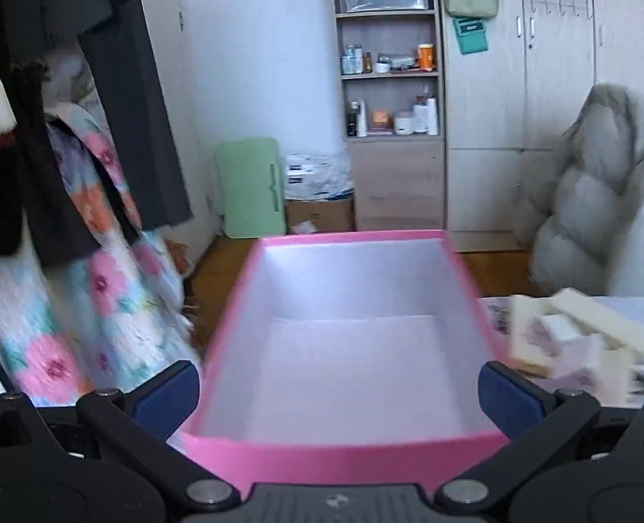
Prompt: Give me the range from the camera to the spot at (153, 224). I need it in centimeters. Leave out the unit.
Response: 104.2

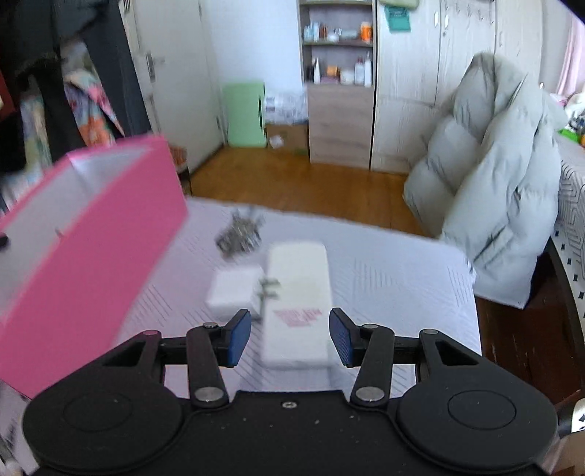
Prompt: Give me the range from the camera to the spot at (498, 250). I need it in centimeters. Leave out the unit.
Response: 53.3

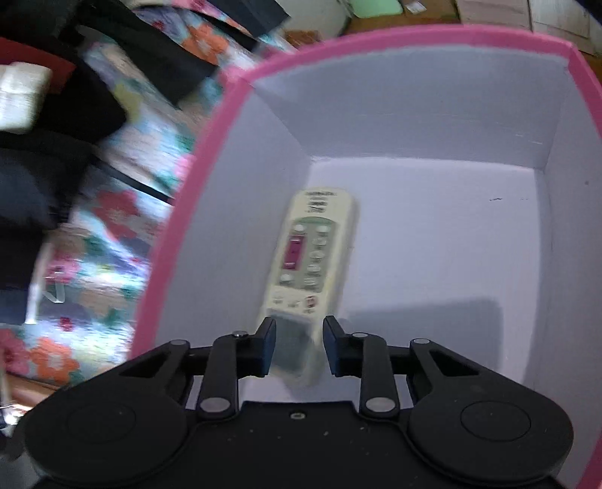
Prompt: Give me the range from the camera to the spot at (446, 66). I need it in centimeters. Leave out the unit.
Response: 11.0

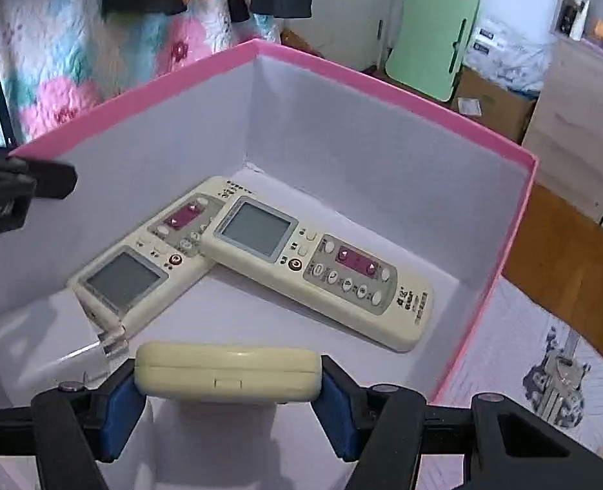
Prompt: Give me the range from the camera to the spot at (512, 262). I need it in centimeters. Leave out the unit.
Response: 146.6

